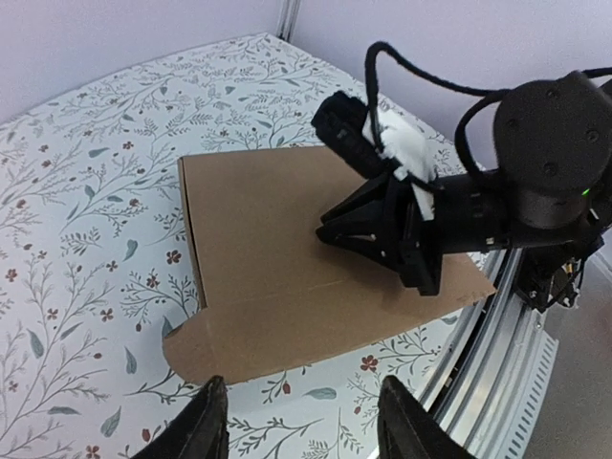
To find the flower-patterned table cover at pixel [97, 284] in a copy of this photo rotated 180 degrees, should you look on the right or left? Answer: right
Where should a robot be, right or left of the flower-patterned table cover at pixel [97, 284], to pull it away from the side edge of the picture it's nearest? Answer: right
